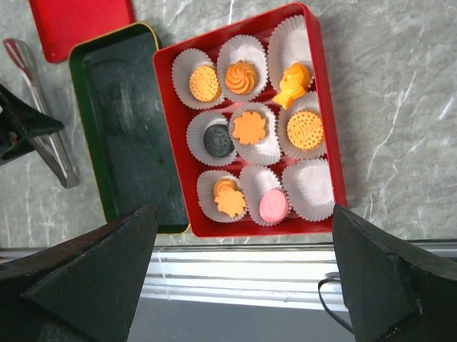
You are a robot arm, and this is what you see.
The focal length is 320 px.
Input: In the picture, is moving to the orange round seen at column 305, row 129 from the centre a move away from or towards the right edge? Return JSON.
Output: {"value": "towards"}
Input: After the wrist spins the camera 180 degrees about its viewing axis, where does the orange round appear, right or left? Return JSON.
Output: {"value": "left"}
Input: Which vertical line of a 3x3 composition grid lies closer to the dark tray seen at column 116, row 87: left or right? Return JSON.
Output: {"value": "left"}
